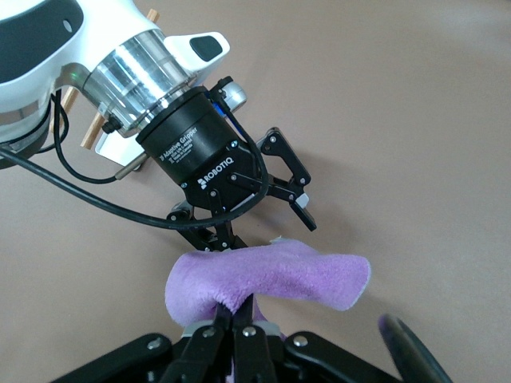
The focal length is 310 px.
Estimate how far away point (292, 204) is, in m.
0.320
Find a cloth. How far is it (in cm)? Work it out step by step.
Location: (284, 269)
Endpoints: (165, 289), (370, 269)
Apparent size = √((370 - 165)² + (289 - 269)²) = 206 px
Actual size ≈ 11.8 cm
Distance from the camera = focal length · actual size / apparent size = 310 · 11.8 / 206 = 17.8 cm
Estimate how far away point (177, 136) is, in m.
0.236
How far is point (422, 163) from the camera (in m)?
0.417
